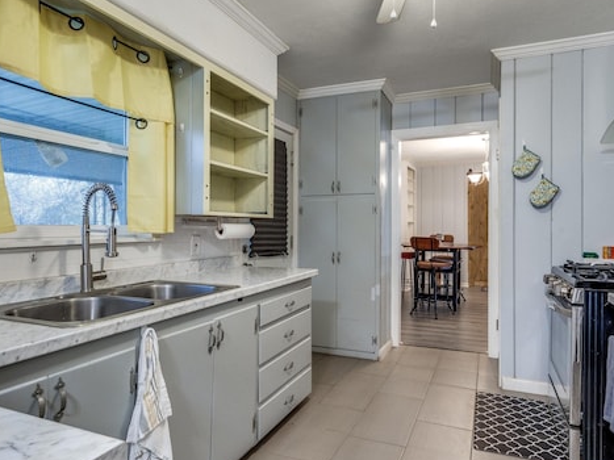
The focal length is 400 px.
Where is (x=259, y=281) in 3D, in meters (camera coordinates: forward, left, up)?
(2.14, 0.25, -0.28)

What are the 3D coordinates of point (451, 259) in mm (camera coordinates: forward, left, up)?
(5741, -2155, -439)

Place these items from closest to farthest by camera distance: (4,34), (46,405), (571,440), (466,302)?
(46,405), (4,34), (571,440), (466,302)

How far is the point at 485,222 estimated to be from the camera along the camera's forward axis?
25.1ft

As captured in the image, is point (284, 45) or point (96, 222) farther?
point (284, 45)

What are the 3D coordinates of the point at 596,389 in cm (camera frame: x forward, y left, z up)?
(183, -141, -78)

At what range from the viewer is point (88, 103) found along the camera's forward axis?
1970 millimetres

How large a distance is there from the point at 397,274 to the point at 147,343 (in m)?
3.12

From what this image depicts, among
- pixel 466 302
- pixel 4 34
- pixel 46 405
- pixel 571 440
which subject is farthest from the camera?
pixel 466 302

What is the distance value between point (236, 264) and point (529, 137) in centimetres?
238

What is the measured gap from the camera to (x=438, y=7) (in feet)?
7.72

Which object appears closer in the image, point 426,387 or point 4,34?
point 4,34

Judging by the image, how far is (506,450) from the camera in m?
2.09

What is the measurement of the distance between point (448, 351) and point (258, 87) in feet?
9.74

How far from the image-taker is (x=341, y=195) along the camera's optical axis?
375cm

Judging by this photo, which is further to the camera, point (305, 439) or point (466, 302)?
point (466, 302)

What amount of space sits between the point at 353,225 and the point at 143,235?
2000mm

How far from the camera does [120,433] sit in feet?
4.40

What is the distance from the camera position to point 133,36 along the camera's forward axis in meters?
1.94

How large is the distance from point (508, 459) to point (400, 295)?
86.9 inches

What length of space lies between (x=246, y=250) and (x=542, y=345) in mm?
2335

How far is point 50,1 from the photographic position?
5.46 ft

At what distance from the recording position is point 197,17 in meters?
2.18
